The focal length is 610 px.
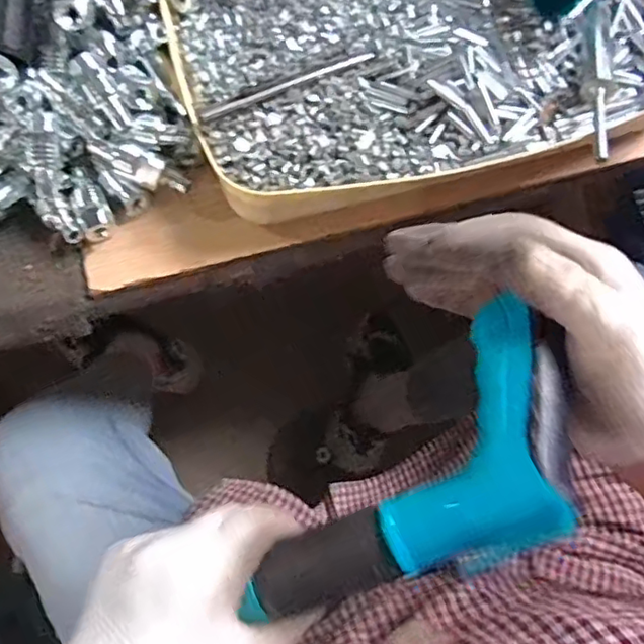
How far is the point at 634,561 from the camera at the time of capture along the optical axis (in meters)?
0.473

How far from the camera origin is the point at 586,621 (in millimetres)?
276

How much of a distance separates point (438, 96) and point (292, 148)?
9.8 centimetres

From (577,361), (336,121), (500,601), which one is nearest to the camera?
(577,361)

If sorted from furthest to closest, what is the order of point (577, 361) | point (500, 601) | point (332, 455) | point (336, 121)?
point (332, 455) → point (336, 121) → point (500, 601) → point (577, 361)

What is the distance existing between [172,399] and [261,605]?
64.4 cm

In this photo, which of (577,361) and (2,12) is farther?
(2,12)

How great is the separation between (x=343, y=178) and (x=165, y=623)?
25.7 cm

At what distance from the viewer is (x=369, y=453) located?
2.809 ft

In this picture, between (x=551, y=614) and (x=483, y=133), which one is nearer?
(x=551, y=614)

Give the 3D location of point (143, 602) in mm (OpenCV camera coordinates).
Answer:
(-78, 122, 259)

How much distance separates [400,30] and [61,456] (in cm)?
41.2

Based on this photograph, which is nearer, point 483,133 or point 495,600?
point 495,600

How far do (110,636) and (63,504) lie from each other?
236 millimetres

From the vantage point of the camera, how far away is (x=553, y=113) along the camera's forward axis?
1.291ft

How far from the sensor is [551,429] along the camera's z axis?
10.15 inches

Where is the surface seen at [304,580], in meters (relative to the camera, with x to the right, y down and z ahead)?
(-0.009, 0.121, 0.283)

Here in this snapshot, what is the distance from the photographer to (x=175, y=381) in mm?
894

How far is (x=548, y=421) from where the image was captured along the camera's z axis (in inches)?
10.20

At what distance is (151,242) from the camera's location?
0.403 metres

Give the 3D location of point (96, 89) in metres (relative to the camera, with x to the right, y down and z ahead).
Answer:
(-0.143, -0.147, 0.379)

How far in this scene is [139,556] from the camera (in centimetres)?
27.3

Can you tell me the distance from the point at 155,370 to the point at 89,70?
0.560 meters
